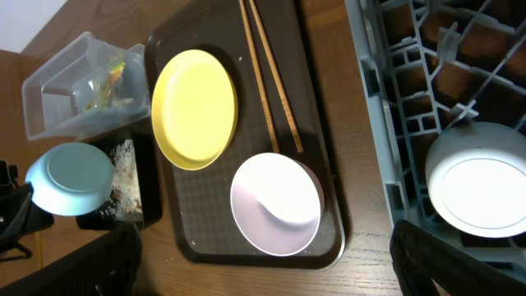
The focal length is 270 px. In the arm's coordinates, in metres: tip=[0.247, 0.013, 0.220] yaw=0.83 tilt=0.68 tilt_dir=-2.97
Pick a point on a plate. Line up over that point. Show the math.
Plate: at (194, 104)
Going straight down, the gripper lands at: (377, 173)
Error right in the picture ≈ -0.275 m
Error up in the picture ≈ 0.092 m
Picture right, in the arm's axes = (cos(yaw), sin(yaw)) = (cos(0.83), sin(0.83)) = (0.675, 0.738)
Picture up, in the arm's axes = (-sin(yaw), cos(yaw)) = (-0.738, 0.675)
Move = error right * picture right + error up * picture up = -0.275 * (0.675, 0.738) + 0.092 * (-0.738, 0.675) = (-0.254, -0.141) m
Target = tip + move = (0.247, 0.013) + (-0.254, -0.141) = (-0.007, -0.128) m
Length of the move = sqrt((-0.254)^2 + (-0.141)^2) = 0.291 m
Already lined up (within 0.02 m)? 0.291 >= 0.02, so no
